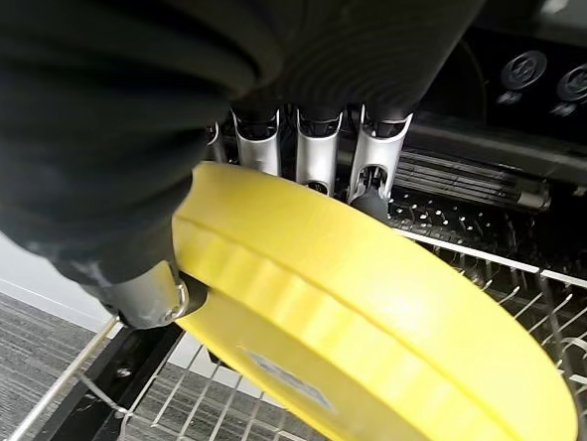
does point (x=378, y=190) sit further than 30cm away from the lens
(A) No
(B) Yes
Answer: A
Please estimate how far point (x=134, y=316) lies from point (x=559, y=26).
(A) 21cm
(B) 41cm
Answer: A
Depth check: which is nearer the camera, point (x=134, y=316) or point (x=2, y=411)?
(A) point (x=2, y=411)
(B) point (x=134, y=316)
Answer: B
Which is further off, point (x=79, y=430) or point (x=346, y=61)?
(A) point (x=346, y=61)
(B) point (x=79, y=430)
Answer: B
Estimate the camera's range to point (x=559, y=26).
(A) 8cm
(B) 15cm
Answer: B
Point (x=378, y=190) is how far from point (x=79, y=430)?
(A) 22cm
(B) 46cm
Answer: A
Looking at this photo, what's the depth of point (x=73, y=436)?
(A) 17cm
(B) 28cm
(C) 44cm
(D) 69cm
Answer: A
